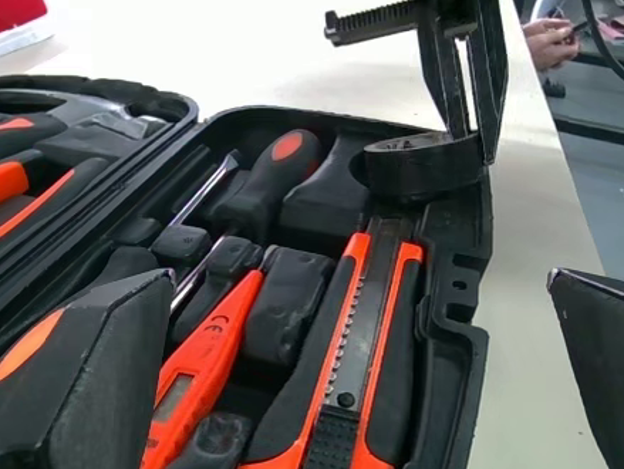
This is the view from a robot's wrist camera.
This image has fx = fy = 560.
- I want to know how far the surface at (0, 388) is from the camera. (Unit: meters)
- about 0.063 m
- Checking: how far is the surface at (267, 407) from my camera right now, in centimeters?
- about 15.6 cm
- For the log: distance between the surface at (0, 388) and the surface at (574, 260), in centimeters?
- about 21.9 cm
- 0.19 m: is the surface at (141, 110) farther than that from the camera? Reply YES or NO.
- YES
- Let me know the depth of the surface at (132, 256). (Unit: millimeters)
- about 189 mm
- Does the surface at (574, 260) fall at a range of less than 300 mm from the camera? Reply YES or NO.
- YES
